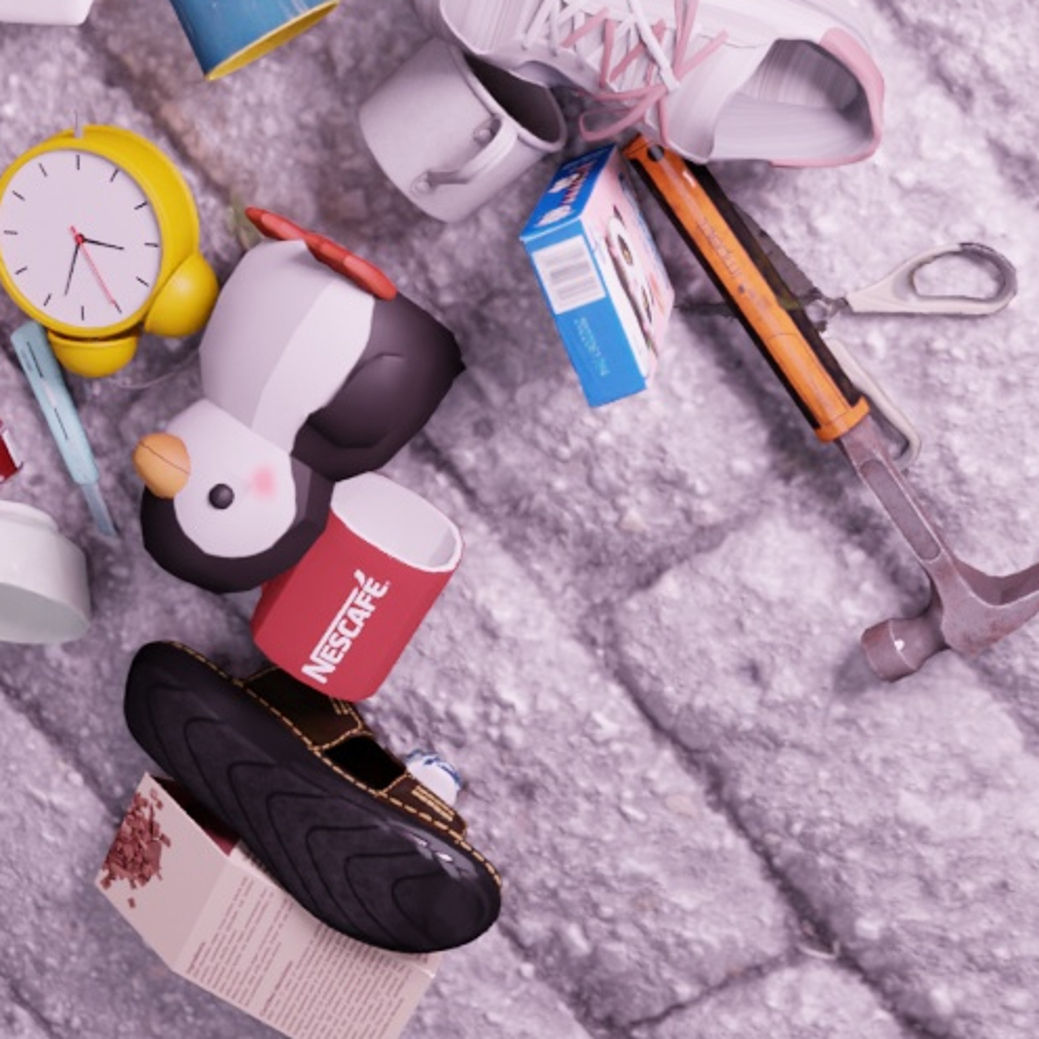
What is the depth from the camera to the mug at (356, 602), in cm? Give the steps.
Edge pixels: (414, 491), (293, 678)
Real size across the view ≈ 12.3 cm
Size in the image = √((414 − 293)² + (678 − 491)²) = 223 px
Focal length ≈ 1920 px
Depth = focal length × real size ÷ size in the image = 1920 × 12.3 ÷ 223 = 105.9 cm
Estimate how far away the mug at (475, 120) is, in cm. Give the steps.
Edge pixels: (540, 84), (417, 207)
Real size across the view ≈ 8.5 cm
Size in the image = √((540 − 417)² + (207 − 84)²) = 174 px
Depth = focal length × real size ÷ size in the image = 1920 × 8.5 ÷ 174 = 93.8 cm
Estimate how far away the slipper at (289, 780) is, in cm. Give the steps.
Edge pixels: (147, 643), (475, 940)
Real size across the view ≈ 25.8 cm
Size in the image = √((475 − 147)² + (940 − 643)²) = 442 px
Depth = focal length × real size ÷ size in the image = 1920 × 25.8 ÷ 442 = 112.1 cm
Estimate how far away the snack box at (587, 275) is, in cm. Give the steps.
Edge pixels: (560, 167), (644, 389)
Real size across the view ≈ 11.4 cm
Size in the image = √((644 − 560)² + (389 − 167)²) = 237 px
Depth = focal length × real size ÷ size in the image = 1920 × 11.4 ÷ 237 = 92.4 cm
